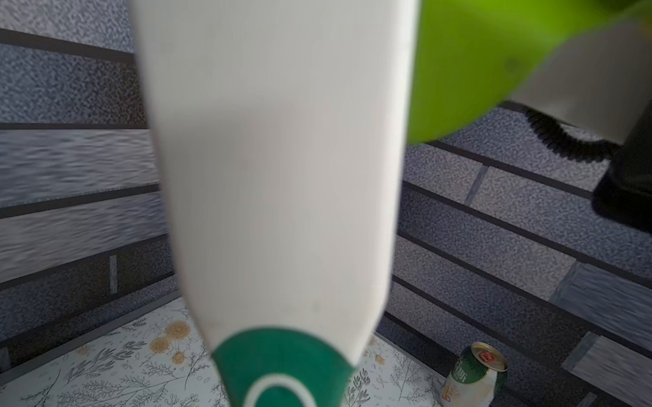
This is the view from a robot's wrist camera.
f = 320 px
camera to the white brush at (276, 143) distance pls
Answer: Roughly 4.6 cm
Hey, which is nearer the camera, pixel (143, 62) or the green-and-white can at (474, 382)?
Answer: Pixel (143, 62)
In terms of distance to the camera, which is greater: pixel (614, 389) or pixel (65, 237)?
Answer: Pixel (614, 389)
I want to know how far pixel (403, 401) is from the camera.
Answer: Roughly 53.0 cm
Using depth, how far is the green-and-white can at (474, 382) from pixel (54, 76)?
Answer: Roughly 68.2 cm
What depth would a depth sensor at the camera report for pixel (52, 389)?
Answer: Roughly 34.7 cm
Pixel (77, 29) — depth?
Answer: Roughly 33.3 cm
